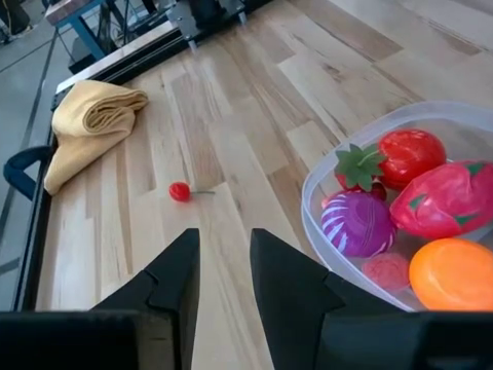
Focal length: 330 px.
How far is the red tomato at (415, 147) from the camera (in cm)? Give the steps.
Physical span ≈ 5.0 cm
Endpoints: (381, 169), (435, 136)
Span in the image = √((435 - 381)² + (169 - 136)²) = 63 px
Distance = focal length · physical span / span in the image = 330 · 5.0 / 63 = 26.2 cm
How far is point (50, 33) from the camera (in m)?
4.63
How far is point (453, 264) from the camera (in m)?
0.20
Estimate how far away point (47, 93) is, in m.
3.31
